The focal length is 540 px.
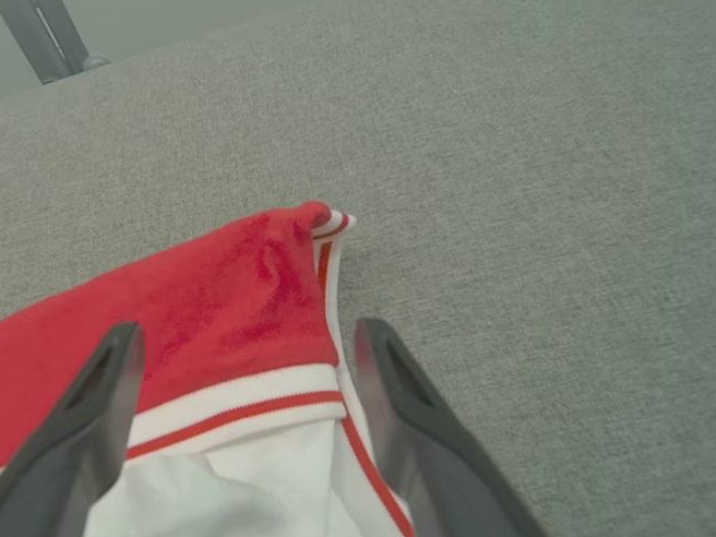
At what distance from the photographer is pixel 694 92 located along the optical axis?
0.27 m

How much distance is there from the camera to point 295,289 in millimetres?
191

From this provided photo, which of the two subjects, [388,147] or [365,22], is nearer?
[388,147]

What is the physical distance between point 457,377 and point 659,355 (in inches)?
2.40

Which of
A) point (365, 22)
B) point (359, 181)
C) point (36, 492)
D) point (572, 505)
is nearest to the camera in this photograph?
point (36, 492)

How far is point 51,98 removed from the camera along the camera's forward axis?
31.9 centimetres

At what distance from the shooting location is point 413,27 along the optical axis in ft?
1.05

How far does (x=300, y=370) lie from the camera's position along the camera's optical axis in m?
0.18

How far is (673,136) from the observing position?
251mm

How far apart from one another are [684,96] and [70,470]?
0.29 metres

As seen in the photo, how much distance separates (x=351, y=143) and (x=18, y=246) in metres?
0.17

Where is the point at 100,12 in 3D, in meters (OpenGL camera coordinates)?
(-0.286, 0.292, -0.566)

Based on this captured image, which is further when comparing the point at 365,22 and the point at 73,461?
the point at 365,22

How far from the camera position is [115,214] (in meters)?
0.23

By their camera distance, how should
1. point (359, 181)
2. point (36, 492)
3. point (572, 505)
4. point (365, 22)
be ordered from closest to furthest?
1. point (36, 492)
2. point (572, 505)
3. point (359, 181)
4. point (365, 22)

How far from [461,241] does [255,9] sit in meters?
0.51

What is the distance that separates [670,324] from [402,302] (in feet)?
0.27

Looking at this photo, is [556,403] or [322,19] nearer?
[556,403]

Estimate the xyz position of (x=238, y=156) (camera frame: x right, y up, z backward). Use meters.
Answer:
(-0.057, 0.054, -0.255)

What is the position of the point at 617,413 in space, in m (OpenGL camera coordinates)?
(0.075, -0.043, -0.176)

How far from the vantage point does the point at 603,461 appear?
0.17 m

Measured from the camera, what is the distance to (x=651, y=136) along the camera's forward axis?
251mm

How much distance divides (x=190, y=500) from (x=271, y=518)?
2.5 centimetres
